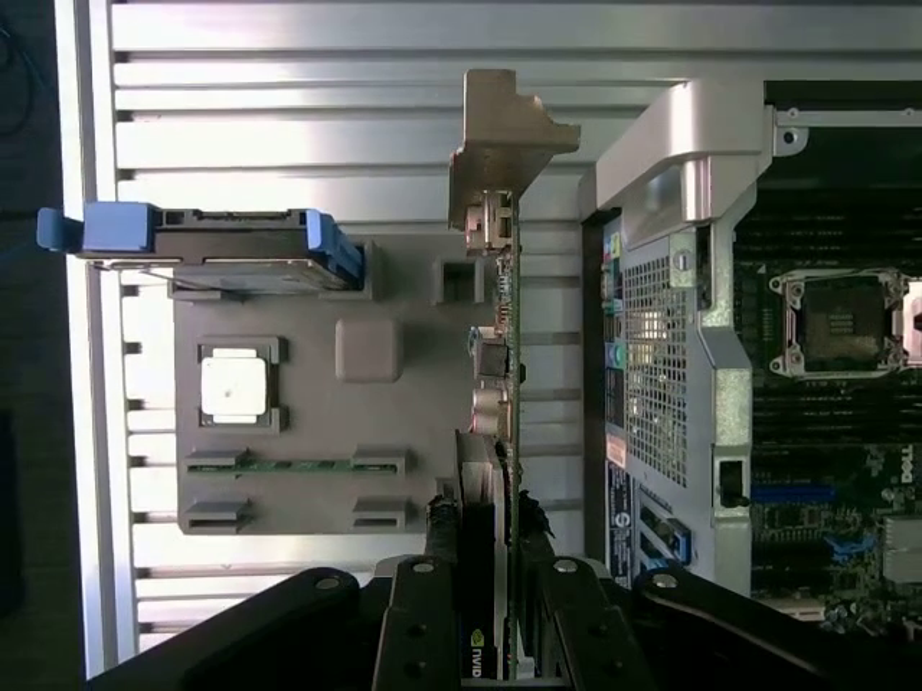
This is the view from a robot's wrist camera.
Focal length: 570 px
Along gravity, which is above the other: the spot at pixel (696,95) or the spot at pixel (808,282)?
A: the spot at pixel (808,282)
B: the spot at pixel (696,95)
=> B
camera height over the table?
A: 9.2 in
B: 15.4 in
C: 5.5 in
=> B
